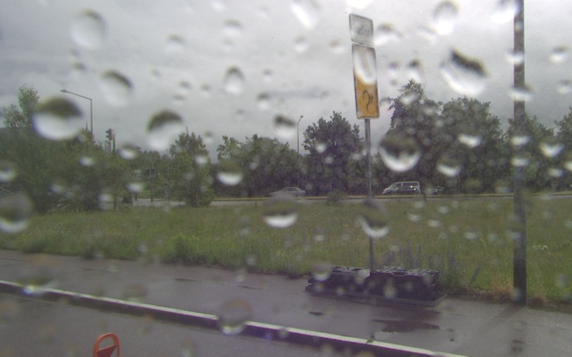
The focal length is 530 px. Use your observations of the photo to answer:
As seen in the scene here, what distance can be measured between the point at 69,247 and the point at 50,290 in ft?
14.0

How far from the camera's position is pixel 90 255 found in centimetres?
1100

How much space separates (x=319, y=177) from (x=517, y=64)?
69.7 metres

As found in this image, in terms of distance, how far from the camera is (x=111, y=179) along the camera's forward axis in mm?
28307

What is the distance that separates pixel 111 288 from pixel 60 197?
20592 millimetres

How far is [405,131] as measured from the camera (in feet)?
142

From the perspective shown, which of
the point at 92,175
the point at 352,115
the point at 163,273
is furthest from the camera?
the point at 92,175

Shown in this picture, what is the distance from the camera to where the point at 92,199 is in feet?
91.2

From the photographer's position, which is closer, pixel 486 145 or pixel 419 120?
pixel 419 120

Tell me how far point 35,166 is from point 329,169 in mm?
55050

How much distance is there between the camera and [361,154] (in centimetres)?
7218

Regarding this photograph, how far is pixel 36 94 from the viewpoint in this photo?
26971 mm

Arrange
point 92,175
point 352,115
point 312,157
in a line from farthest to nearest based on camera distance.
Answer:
1. point 312,157
2. point 92,175
3. point 352,115

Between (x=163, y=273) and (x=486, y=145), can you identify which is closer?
(x=163, y=273)

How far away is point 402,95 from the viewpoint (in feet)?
152

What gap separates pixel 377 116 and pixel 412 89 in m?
40.4

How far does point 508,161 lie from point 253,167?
1497 inches

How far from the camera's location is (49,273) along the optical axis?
9286mm

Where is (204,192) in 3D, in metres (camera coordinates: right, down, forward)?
(-5.03, 0.83, 33.38)

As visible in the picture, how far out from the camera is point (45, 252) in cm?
1194

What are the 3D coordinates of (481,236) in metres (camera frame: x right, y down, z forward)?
(5.36, 1.53, 14.12)

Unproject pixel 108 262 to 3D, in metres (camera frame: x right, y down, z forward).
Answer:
(-3.36, 1.54, 10.33)

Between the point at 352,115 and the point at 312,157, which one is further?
the point at 312,157
